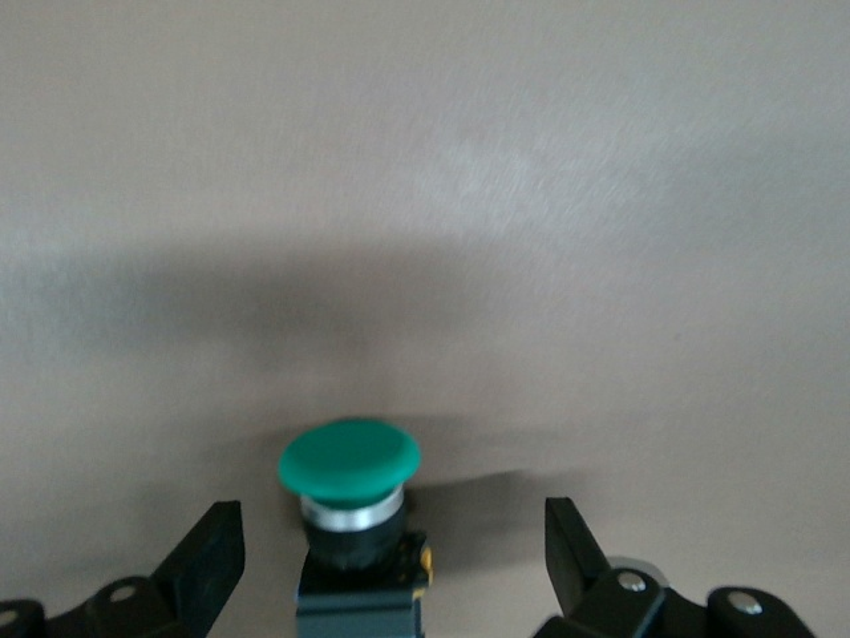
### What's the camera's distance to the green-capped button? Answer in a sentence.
The depth of the green-capped button is 137 mm.

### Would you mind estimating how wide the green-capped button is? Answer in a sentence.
Side to side, the width of the green-capped button is about 38 mm.

